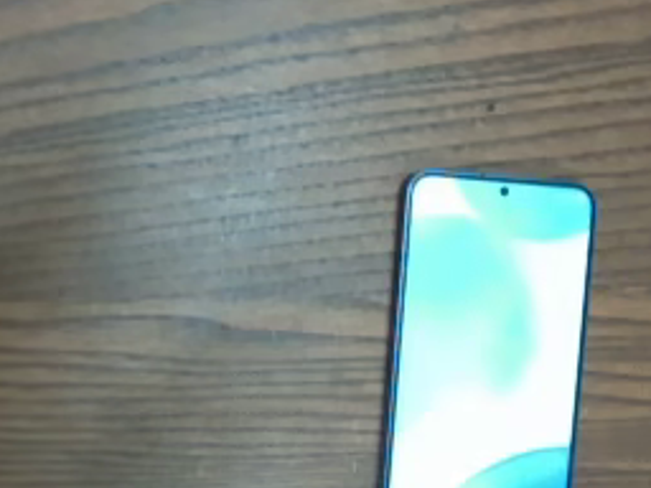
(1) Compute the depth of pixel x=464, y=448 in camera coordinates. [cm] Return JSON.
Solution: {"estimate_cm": 31.7}
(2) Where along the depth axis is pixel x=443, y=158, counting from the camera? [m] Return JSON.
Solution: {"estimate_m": 0.324}
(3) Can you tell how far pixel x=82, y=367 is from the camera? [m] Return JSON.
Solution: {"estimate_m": 0.287}
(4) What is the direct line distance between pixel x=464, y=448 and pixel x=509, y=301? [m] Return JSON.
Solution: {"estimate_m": 0.058}
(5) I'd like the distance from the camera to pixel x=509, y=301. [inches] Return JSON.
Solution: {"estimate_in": 12.7}
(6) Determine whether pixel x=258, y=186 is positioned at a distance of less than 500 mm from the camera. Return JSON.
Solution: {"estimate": true}
